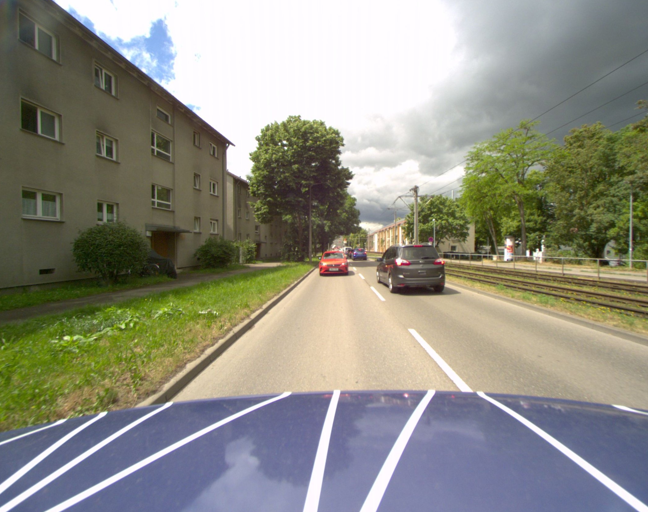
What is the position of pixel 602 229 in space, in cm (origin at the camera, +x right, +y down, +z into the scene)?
(2541, -237, 2411)

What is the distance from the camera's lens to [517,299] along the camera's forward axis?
26.2 ft

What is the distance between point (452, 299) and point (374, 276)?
7.67 m

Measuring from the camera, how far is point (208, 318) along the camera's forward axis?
6041 mm

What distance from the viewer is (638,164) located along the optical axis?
16.3 metres

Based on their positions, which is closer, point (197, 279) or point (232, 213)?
point (197, 279)

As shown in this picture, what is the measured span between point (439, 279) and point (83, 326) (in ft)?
26.9

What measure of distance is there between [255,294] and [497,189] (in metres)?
29.4

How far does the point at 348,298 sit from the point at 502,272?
48.3 feet

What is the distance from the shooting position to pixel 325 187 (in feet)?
97.2

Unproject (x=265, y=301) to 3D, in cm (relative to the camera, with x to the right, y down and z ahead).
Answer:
(-165, 130, 814)

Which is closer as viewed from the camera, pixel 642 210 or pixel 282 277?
pixel 282 277

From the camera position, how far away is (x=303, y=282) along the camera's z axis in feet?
46.7

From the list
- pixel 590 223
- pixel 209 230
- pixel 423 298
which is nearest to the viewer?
pixel 423 298

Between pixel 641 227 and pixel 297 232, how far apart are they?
29.9m

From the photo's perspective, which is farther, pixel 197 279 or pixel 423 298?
pixel 197 279

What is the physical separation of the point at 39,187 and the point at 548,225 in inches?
1931

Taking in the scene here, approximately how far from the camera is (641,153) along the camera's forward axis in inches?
688

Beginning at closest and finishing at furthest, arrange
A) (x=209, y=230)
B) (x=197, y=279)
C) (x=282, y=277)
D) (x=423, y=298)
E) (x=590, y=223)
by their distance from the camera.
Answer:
(x=423, y=298)
(x=282, y=277)
(x=197, y=279)
(x=209, y=230)
(x=590, y=223)

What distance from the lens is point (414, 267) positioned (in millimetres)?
8353

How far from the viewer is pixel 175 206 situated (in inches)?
636

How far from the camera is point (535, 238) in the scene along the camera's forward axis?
123ft

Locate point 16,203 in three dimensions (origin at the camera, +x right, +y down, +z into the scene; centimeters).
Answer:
(-939, -162, 905)
